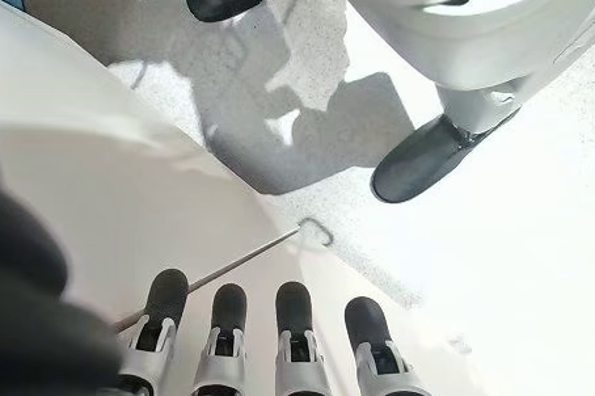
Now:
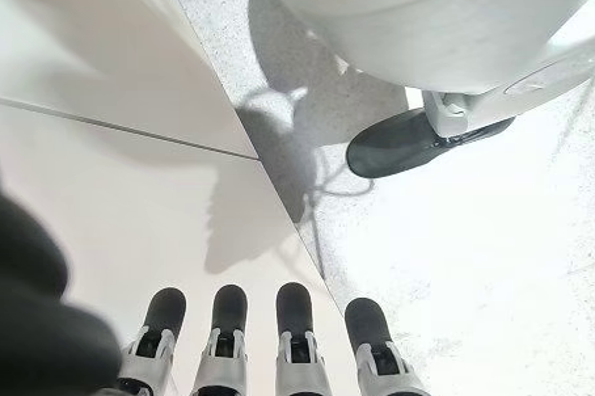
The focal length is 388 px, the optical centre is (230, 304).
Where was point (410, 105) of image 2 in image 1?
[418, 123]
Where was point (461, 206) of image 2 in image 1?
[507, 190]
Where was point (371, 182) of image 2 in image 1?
[408, 203]
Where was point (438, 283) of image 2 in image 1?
[520, 270]
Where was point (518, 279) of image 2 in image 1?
out of view
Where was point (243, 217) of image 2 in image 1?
[326, 285]
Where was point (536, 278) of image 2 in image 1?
out of view
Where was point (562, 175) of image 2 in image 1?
[591, 126]
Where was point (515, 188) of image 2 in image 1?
[552, 155]
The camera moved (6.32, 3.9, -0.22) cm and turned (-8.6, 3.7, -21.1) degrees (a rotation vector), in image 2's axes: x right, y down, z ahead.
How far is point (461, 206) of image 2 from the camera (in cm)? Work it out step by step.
Match in image 1: (507, 190)
Lens distortion: small
With the camera's turn undone = (507, 190) rotated by (8.6, -3.7, 21.1) degrees = (512, 236)
Disparity in x = 512 - 461 = 51 px
Pixels from centre = 512 - 230 = 282 px
Depth = (focal length · move right - pixels from centre · move ahead) / disparity = (388 · 6.32 - 282 · (-0.22)) / 51 = (2452.16 - (-62.04)) / 51 = 2514.2 / 51 = 49.3 cm
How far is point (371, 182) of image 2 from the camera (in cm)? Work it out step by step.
Match in image 1: (408, 203)
Lens distortion: small
With the camera's turn undone = (408, 203) rotated by (8.6, -3.7, 21.1) degrees = (420, 212)
Disparity in x = 420 - 371 = 49 px
Pixels from centre = 420 - 230 = 190 px
Depth = (focal length · move right - pixels from centre · move ahead) / disparity = (388 · 6.32 - 190 · (-0.22)) / 49 = (2452.16 - (-41.8)) / 49 = 2493.96 / 49 = 50.9 cm
